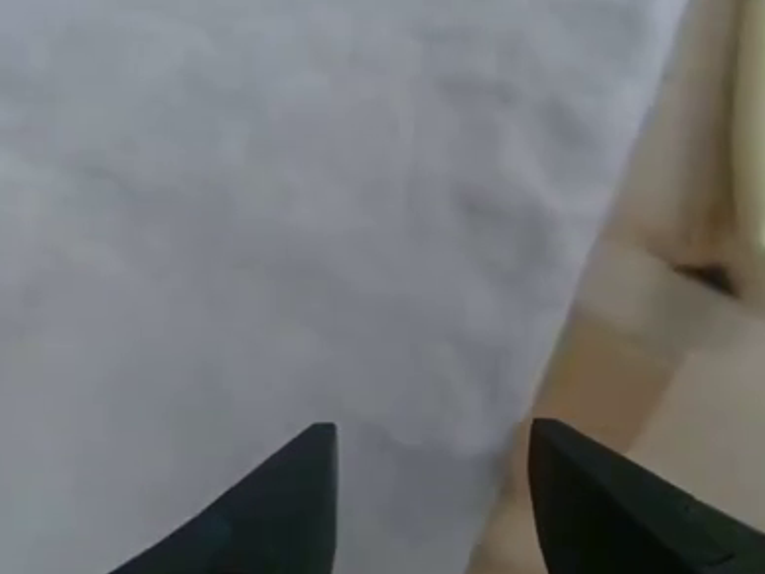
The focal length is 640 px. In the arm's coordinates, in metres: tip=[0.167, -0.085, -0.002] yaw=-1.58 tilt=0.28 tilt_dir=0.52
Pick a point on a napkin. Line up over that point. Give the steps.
Napkin: at (263, 239)
Where the gripper would land: (438, 426)
Error right in the picture ≈ -0.032 m
Error up in the picture ≈ 0.036 m
Picture right, in the arm's axes = (cos(yaw), sin(yaw)) = (cos(-1.58), sin(-1.58)) = (-0.009, -1.000)
Picture up, in the arm's axes = (-sin(yaw), cos(yaw)) = (1.000, -0.009)
Move = error right × picture right + error up × picture up = -0.032 × (-0.009, -1.000) + 0.036 × (1.000, -0.009) = (0.036, 0.032) m
Goal = tip + move = (0.167, -0.085) + (0.036, 0.032) = (0.203, -0.053) m
Length of the move = √(0.036² + 0.032²) = 0.048 m
Lined up before the move (within 0.02 m)? 0.048 ≥ 0.02, so no
